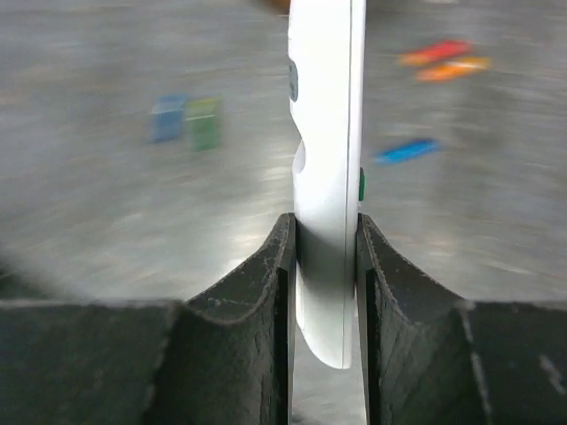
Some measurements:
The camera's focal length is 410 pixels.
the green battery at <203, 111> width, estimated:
3 centimeters
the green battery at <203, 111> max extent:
4 centimeters
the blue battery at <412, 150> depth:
32 centimeters
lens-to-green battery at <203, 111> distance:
34 centimeters
